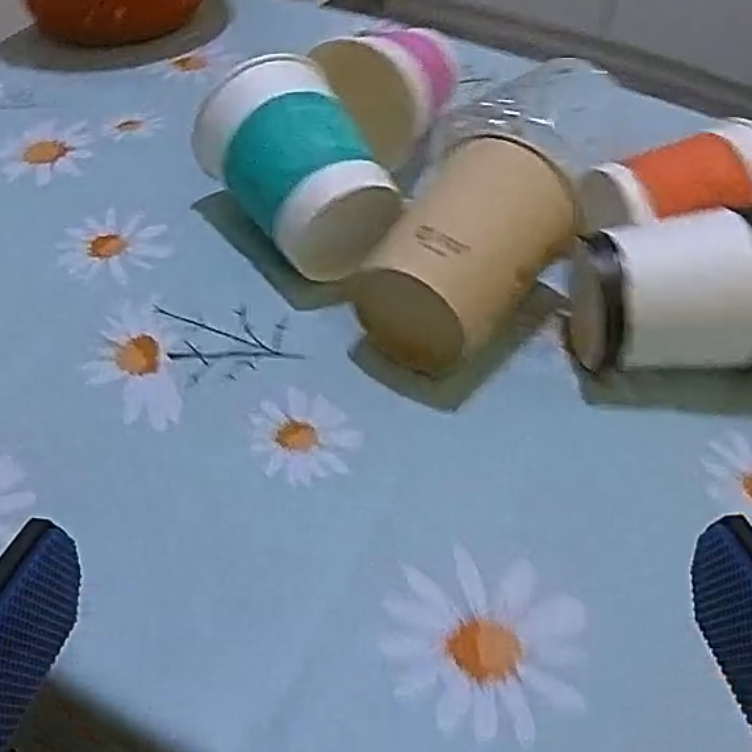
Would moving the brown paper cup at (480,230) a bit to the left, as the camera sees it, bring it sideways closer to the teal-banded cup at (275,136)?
yes
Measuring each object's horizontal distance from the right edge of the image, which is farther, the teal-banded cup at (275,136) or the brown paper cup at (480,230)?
the teal-banded cup
